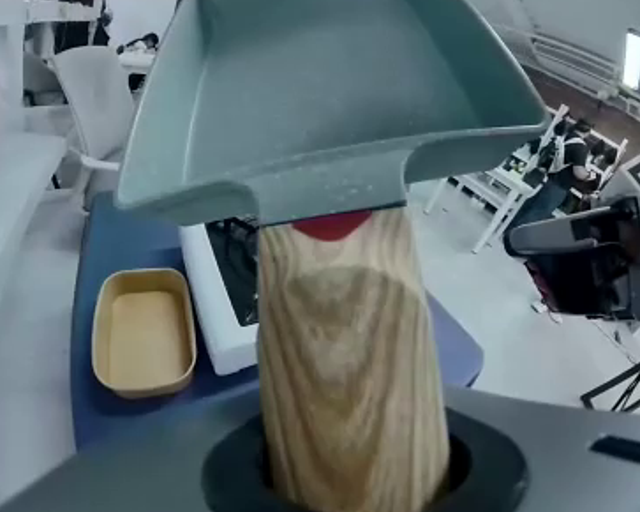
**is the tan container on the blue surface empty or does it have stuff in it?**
it looks empty.

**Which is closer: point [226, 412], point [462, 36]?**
point [226, 412]

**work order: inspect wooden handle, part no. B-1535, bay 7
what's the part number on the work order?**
B-1535

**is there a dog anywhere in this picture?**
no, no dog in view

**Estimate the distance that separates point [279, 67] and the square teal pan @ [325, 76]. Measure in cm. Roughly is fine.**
about 3cm

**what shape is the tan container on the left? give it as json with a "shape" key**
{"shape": "rounded rectangle"}

